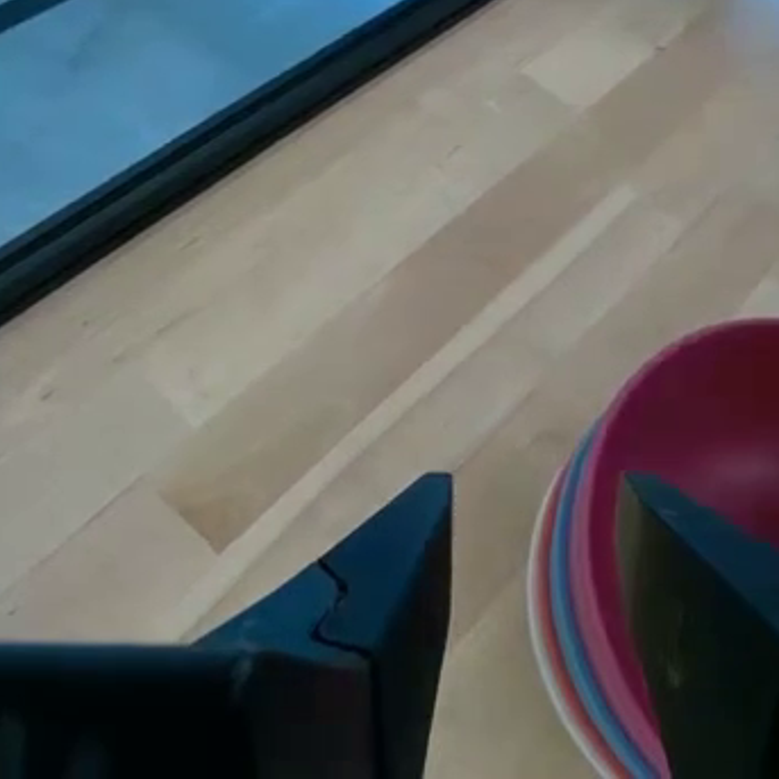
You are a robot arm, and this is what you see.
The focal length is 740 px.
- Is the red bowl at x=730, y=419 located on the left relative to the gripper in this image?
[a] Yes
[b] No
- [b]
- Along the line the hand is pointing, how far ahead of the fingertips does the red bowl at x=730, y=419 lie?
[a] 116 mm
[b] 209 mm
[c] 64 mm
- [a]
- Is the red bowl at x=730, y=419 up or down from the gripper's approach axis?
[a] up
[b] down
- [b]
